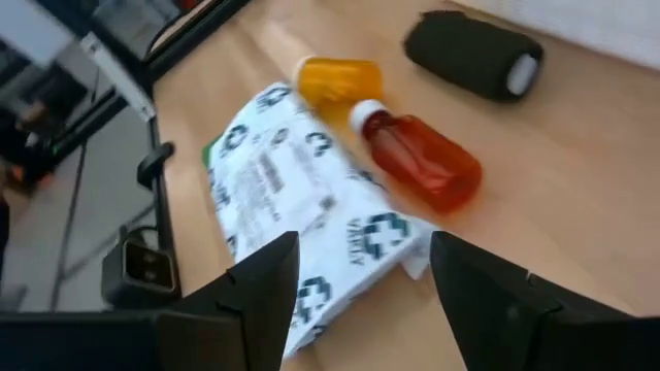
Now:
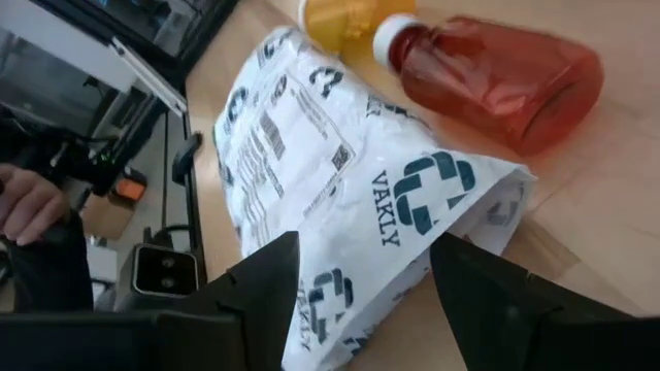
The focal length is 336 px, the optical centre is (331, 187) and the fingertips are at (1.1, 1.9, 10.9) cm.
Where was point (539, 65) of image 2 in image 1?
[454, 161]
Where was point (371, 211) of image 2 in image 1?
[345, 242]
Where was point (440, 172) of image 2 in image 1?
[391, 225]
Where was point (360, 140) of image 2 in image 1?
[342, 194]
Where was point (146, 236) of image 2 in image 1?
[123, 232]
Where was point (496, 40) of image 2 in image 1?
[432, 140]
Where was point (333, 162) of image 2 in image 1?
[320, 204]
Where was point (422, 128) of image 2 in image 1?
[382, 192]
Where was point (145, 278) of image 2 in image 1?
[132, 269]
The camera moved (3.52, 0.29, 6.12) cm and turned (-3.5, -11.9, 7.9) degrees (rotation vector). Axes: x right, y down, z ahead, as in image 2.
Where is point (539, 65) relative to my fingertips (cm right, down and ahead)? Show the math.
Same point in image 1: (454, 161)
Lens distortion: small
Without the rotation = (454, 161) rotated by (3.5, 11.9, -7.9) degrees = (535, 112)
Shift in y = 112 - 65 = 47 px
Pixels from centre = 112 - 187 = -75 px
Depth = (focal length * move down - pixels from centre * move ahead) / shift = (336 * 0.29 - (-75) * 6.12) / 47 = (97.44 - (-459)) / 47 = 556.44 / 47 = 11.8 cm
Right of the camera = (x - centre x) * depth / focal length = (539 - 331) * 11.8 / 336 = 7.3 cm
Down from the camera = (y - centre y) * depth / focal length = (65 - 187) * 11.8 / 336 = -4.3 cm
Offset = (right, down, depth) - fingertips = (7.3, -4.3, 11.8) - (1.1, 1.9, 10.9) = (6.2, -6.2, 0.9) cm
Is that point where the fingertips would close? no
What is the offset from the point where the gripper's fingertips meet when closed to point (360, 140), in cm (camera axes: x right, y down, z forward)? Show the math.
Same point in image 1: (342, 194)
Lens distortion: small
Without the rotation = (342, 194) rotated by (3.5, 11.9, -7.9) degrees = (413, 167)
Shift in x = 413 - 360 = 53 px
Pixels from centre = 413 - 331 = 82 px
Depth = (focal length * move right - pixels from centre * move ahead) / shift = (336 * 3.52 - 82 * 6.12) / 53 = (1182.72 - 501.84) / 53 = 680.88 / 53 = 12.8 cm
Right of the camera = (x - centre x) * depth / focal length = (360 - 331) * 12.8 / 336 = 1.1 cm
Down from the camera = (y - centre y) * depth / focal length = (140 - 187) * 12.8 / 336 = -1.8 cm
Offset = (right, down, depth) - fingertips = (1.1, -1.8, 12.8) - (1.1, 1.9, 10.9) = (0.0, -3.7, 1.9) cm
Is that point where the fingertips would close? no
